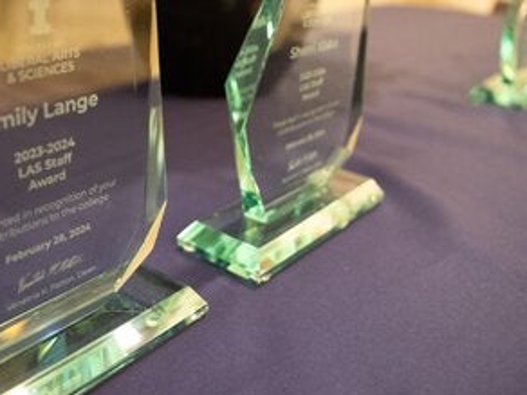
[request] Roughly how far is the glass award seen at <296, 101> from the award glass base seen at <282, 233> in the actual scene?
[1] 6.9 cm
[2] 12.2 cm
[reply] 1
